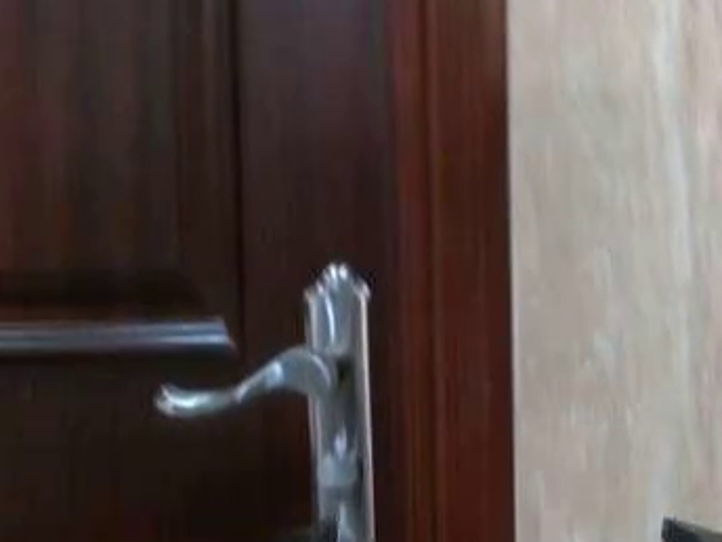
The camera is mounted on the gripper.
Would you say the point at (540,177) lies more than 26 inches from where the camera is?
no
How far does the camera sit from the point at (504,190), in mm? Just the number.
307
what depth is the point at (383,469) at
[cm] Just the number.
43
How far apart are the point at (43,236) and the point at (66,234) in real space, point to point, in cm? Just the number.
2
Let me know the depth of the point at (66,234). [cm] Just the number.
51
